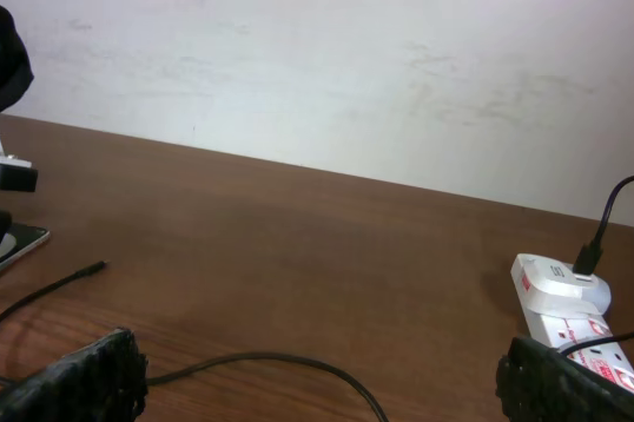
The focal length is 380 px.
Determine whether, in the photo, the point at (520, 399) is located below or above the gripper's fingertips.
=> below
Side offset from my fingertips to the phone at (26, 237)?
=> 30.9 cm to the left
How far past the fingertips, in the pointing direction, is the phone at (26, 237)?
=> 26.9 cm
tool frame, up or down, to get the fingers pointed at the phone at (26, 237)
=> down
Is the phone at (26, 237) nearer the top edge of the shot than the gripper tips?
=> yes
